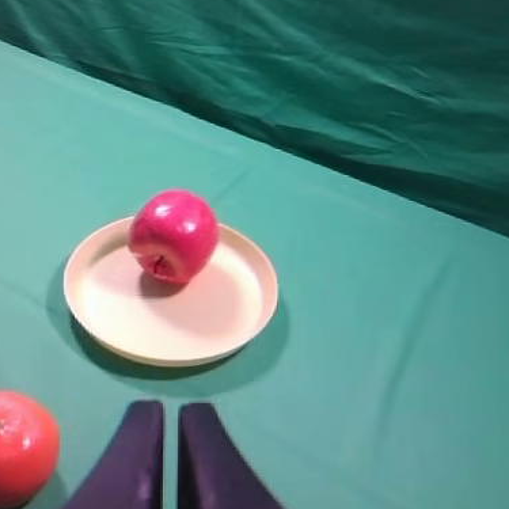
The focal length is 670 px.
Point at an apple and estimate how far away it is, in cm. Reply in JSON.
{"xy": [174, 235], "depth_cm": 51.2}
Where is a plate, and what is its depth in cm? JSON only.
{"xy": [208, 322], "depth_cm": 53.5}
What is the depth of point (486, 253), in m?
0.63
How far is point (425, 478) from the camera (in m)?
0.46
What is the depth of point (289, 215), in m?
0.65
